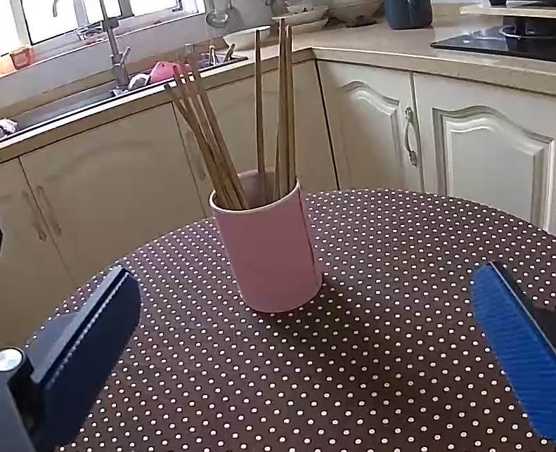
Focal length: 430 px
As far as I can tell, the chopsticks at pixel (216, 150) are 394 millimeters from the camera.
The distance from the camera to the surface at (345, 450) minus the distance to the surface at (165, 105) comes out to -803 millimeters.
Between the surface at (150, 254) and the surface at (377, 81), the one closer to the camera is the surface at (150, 254).
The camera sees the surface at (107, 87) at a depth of 1439 millimeters.
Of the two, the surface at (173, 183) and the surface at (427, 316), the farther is the surface at (173, 183).
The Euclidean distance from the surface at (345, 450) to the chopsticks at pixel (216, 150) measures 276 millimeters.
